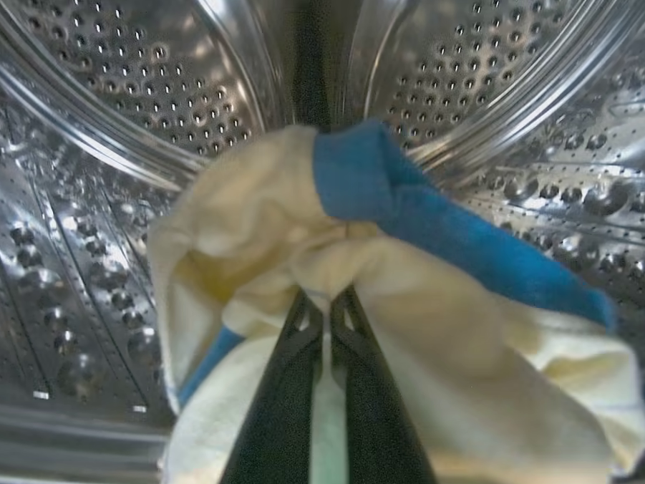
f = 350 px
Query: does point (615, 124) sit closer to the lens than point (13, 457) does
Write 1 for yes and 0 for no.
Result: 0
Query: Is point (564, 86) at a shallower depth than point (11, 348)? Write 1 for yes and 0 for no.
Result: 0
Query: Find the depth of point (44, 341). Roughly is fine. Spell it out.
Result: Eighteen centimetres
Query: If I'm looking through this camera, how far away is point (626, 15)? Roughly is fine. Spell it out.
Result: Twenty centimetres
Query: If I'm looking through this camera, how far away is point (589, 136)? Roughly is fine. Spell it out.
Result: Twenty-one centimetres
